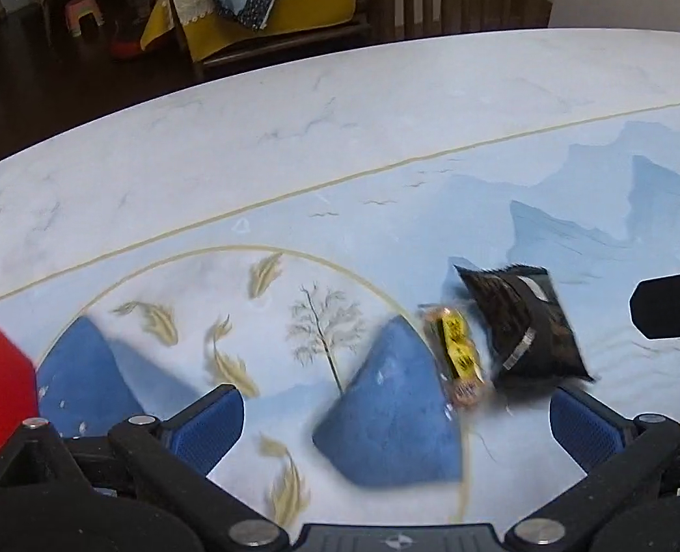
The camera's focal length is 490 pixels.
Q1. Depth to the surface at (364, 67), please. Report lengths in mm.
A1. 429 millimeters

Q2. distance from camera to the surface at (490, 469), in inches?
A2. 8.1 inches

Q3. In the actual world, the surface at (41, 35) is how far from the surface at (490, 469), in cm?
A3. 363.8 centimeters

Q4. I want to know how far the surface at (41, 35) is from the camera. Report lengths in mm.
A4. 2585 millimeters

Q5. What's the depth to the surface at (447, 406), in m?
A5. 0.228 meters

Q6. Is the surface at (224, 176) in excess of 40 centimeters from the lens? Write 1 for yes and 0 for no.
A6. 0

